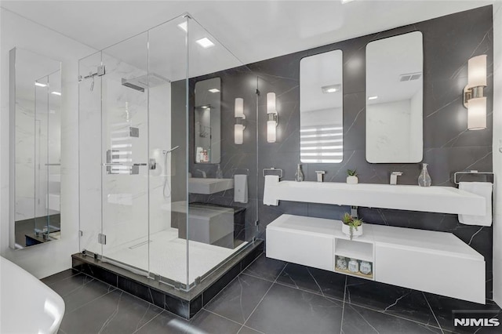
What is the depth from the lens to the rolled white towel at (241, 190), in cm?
263.3
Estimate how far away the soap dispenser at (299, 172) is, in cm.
256.4
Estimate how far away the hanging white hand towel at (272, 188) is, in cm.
227.7
